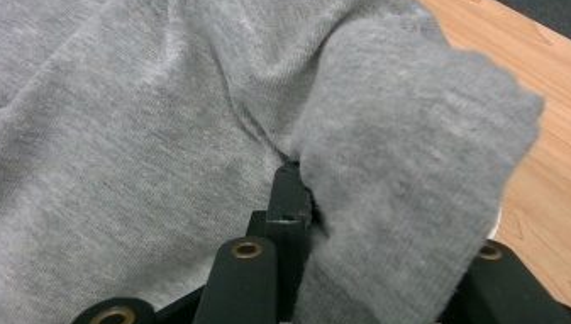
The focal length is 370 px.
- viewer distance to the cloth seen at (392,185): 6.8 centimetres
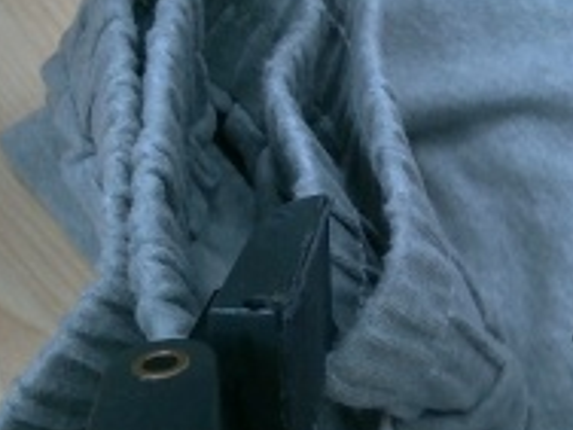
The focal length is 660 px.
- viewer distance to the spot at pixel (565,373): 14.9 centimetres
